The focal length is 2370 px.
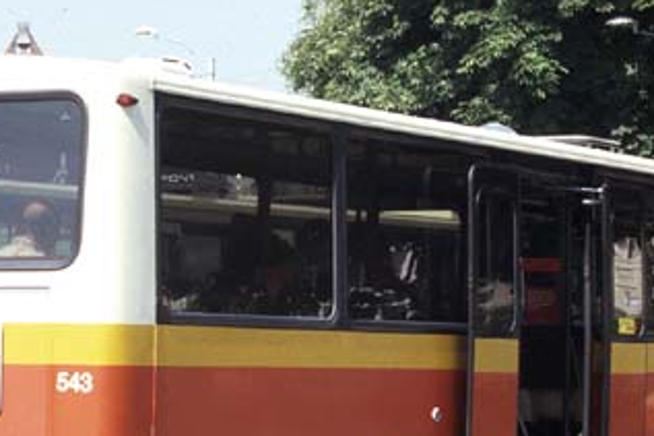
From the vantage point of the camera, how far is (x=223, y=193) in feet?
37.3

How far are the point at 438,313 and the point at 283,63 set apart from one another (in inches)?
2169

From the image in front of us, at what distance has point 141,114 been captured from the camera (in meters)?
10.8

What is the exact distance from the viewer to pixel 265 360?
454 inches

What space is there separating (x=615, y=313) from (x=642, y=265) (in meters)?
0.58

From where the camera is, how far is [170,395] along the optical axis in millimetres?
10768

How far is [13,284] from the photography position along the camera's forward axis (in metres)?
10.7

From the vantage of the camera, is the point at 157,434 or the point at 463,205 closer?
the point at 157,434

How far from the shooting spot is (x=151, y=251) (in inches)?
422

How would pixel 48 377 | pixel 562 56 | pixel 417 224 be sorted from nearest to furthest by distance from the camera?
pixel 48 377 → pixel 417 224 → pixel 562 56

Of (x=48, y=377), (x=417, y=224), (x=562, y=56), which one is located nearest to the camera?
(x=48, y=377)

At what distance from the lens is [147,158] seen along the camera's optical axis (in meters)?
10.8

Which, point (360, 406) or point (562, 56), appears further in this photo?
point (562, 56)

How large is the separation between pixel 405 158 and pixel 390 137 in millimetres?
206

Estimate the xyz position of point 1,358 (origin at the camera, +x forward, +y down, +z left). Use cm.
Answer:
(1062, 63, 147)

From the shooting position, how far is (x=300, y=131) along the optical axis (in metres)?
12.0

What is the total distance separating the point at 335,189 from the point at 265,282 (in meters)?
0.83

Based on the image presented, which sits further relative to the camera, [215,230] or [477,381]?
[477,381]

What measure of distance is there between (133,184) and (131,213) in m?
0.13

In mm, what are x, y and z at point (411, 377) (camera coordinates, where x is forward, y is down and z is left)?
(12769, 858, -457)

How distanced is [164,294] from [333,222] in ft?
5.38

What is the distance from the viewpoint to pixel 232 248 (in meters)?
11.4

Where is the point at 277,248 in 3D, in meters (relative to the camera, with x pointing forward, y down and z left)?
(11.76, 0.15, 0.25)
